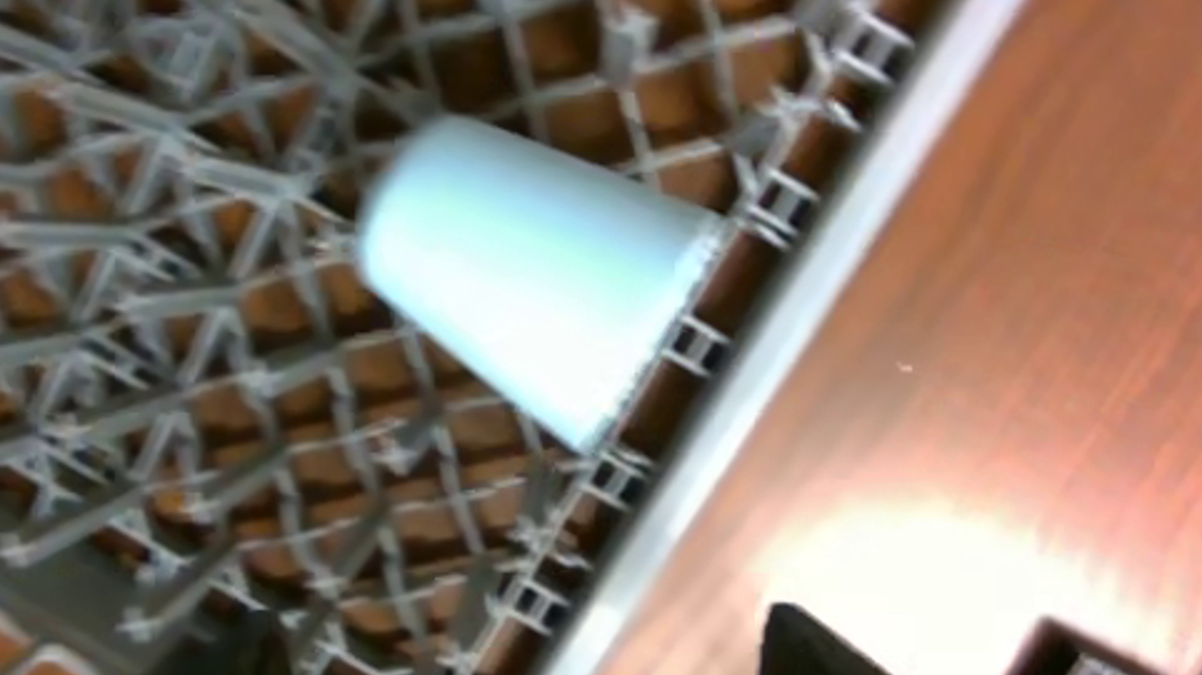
The picture puts the light blue cup at (526, 271) at a depth of 20.6 cm.
Measured across, the light blue cup at (526, 271) comes to 8.6 cm.
The actual distance between the dishwasher rack at (16, 308) and the light blue cup at (526, 271) is close to 28.9 cm.
Looking through the camera, the dishwasher rack at (16, 308) is about 37.6 cm away.
